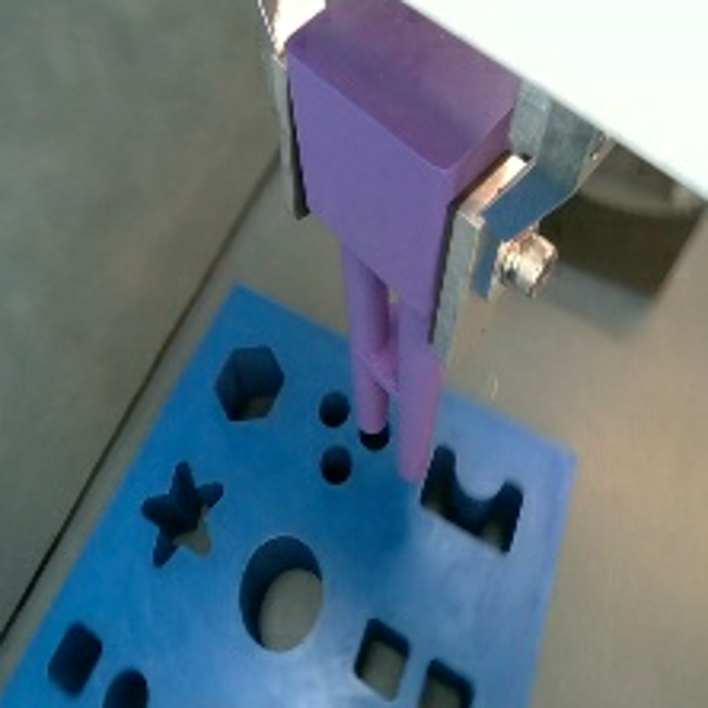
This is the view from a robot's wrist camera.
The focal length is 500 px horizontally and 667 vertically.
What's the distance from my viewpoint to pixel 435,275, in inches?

5 inches

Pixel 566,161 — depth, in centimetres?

10 centimetres

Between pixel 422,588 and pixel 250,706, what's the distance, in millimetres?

93 millimetres

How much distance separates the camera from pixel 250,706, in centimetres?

23 centimetres

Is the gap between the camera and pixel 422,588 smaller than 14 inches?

Yes

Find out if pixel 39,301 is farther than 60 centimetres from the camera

No

